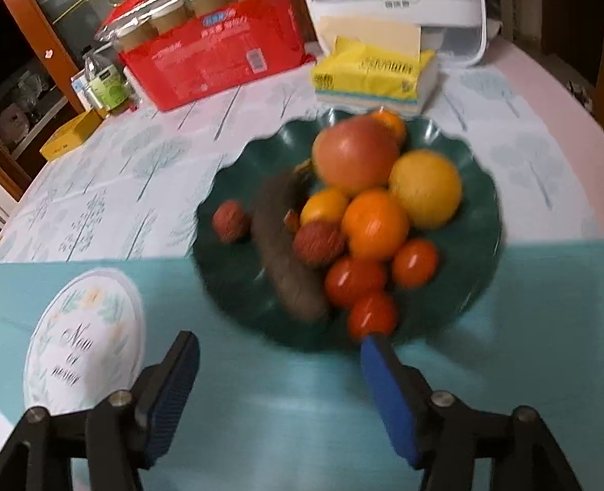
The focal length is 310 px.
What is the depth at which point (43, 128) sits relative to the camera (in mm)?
1133

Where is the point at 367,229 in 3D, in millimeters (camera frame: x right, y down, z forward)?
(41, -10, 190)

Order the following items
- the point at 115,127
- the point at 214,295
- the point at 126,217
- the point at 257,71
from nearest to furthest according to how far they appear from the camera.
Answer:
the point at 214,295
the point at 126,217
the point at 257,71
the point at 115,127

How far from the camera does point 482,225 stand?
190 millimetres

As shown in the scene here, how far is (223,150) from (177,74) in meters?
0.21

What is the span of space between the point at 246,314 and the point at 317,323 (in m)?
0.05

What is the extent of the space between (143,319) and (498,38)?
729 millimetres

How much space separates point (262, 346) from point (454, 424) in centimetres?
15.6

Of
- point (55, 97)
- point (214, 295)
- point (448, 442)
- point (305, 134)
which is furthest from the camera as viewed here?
point (55, 97)

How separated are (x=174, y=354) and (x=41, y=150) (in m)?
0.87

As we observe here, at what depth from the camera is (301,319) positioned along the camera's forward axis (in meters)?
0.19

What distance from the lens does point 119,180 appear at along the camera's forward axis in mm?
398

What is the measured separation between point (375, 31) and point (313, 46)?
0.24 metres

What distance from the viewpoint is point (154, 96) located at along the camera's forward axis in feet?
1.52

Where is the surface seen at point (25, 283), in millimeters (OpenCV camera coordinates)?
(-418, 55, 331)

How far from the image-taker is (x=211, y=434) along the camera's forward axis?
0.565 ft

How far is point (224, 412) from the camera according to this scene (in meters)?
0.18

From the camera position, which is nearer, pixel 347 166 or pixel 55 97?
pixel 347 166

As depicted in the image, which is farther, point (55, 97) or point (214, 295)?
point (55, 97)

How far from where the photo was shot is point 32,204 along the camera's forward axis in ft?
1.62

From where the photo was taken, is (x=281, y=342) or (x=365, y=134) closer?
(x=281, y=342)

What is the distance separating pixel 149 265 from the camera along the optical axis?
0.28 metres

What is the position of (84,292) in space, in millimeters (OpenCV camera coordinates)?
(-239, 50, 281)
